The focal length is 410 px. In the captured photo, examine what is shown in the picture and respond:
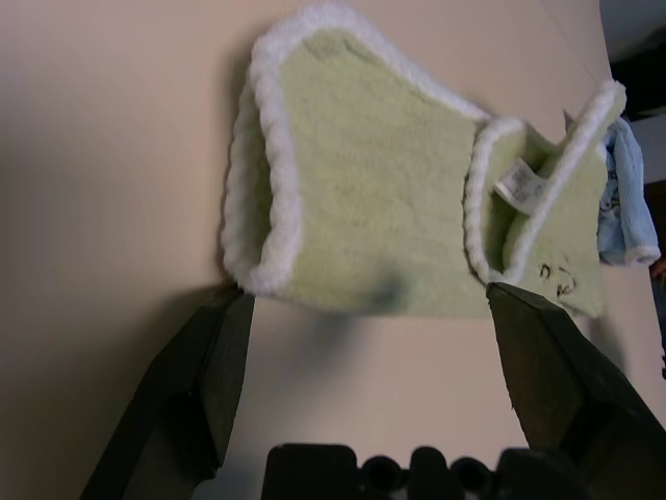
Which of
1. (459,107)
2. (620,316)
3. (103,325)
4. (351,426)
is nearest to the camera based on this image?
(103,325)

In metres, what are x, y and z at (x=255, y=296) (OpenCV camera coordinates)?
(-0.024, 0.013, 0.126)

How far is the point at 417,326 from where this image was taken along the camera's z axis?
0.185m

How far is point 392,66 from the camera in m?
0.181

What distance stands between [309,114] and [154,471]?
11.7 cm

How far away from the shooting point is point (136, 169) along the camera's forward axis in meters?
0.111

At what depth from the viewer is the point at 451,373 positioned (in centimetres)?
19.7

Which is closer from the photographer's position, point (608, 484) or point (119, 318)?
point (608, 484)

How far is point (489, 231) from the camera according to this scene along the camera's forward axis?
220mm

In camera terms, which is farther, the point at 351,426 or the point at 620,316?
the point at 620,316

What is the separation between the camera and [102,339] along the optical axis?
0.327ft

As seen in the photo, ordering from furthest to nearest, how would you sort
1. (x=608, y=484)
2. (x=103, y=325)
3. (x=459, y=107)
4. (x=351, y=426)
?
(x=459, y=107)
(x=351, y=426)
(x=103, y=325)
(x=608, y=484)

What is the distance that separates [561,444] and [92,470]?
0.339 ft

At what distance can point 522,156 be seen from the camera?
237 mm

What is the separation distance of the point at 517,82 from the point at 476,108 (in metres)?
0.154

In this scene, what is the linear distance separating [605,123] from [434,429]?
0.599 ft

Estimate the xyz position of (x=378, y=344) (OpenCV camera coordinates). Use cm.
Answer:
(1.8, 3.6, 16.4)

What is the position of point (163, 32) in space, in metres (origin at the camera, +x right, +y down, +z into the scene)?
(-0.050, -0.066, 0.122)

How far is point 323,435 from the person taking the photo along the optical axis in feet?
0.451

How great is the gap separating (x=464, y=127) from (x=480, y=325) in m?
0.107

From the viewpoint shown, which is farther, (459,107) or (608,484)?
(459,107)

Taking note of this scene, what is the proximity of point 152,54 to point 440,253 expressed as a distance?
5.50 inches

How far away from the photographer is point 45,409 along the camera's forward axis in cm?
9.1
